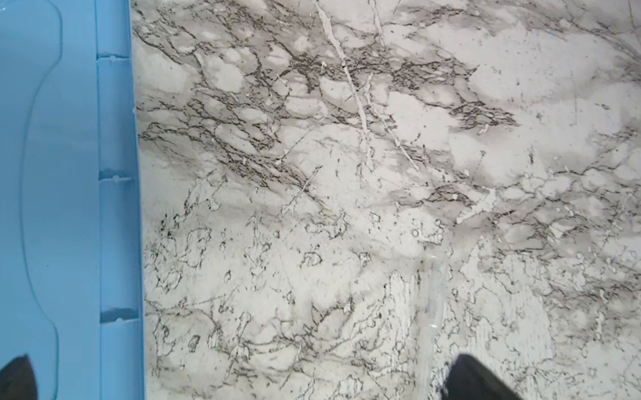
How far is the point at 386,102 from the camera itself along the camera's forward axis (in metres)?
0.339

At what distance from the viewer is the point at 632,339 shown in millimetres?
392

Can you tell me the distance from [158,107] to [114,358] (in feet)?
0.468

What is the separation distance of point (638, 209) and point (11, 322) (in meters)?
0.492

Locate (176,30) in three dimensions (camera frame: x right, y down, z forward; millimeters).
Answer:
(-102, -113, 273)

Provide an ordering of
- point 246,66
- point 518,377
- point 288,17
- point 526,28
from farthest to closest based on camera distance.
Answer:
point 526,28 > point 518,377 > point 288,17 > point 246,66

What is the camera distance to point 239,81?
0.287m

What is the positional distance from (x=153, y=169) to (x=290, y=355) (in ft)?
0.450

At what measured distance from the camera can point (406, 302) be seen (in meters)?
0.312

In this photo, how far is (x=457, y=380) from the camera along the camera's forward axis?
0.104 meters

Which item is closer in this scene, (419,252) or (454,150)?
(419,252)

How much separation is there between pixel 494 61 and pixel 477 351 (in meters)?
0.228

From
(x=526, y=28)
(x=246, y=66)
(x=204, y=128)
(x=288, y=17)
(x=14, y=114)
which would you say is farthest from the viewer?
(x=526, y=28)

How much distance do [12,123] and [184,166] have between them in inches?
4.15

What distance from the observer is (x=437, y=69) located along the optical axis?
368 millimetres

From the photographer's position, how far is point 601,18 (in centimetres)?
47.4

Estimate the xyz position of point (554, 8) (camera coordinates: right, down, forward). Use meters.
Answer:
(0.226, -0.181, 0.448)

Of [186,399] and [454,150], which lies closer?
[186,399]

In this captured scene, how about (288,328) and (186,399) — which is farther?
(288,328)

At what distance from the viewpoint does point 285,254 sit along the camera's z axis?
0.280 m

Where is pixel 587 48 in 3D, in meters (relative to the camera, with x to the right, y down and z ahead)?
(0.255, -0.143, 0.454)

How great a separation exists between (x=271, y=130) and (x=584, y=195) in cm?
27.9

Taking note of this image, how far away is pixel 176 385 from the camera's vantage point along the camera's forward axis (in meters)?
0.238
